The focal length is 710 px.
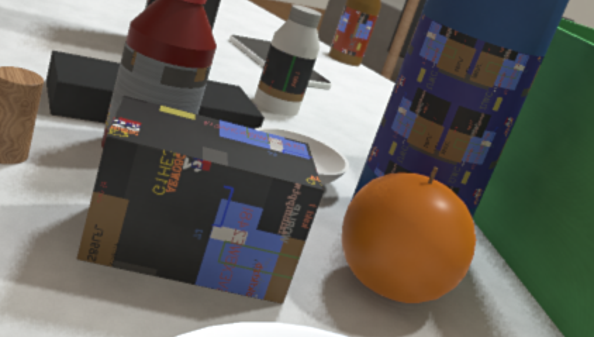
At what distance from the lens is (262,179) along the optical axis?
0.360 metres

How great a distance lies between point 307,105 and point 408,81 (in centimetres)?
28.3

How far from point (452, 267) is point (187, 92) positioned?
0.207 metres

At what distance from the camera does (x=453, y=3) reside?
17.85 inches

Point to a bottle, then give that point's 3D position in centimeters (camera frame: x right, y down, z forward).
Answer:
[493,10], at (12.3, -9.9, 44.1)

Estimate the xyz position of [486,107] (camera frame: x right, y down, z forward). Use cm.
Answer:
(12.4, -4.0, 46.4)

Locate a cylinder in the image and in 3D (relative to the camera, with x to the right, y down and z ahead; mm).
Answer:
[10,114], at (-172, -32, 421)

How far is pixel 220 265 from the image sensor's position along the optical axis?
0.377m

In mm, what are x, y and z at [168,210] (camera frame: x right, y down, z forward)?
(-66, 21, 361)

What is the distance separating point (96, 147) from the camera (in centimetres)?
49.8

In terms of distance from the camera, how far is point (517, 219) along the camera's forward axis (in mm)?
539

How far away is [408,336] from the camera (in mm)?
404

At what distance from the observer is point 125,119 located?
0.369 meters

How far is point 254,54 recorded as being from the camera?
2.820ft
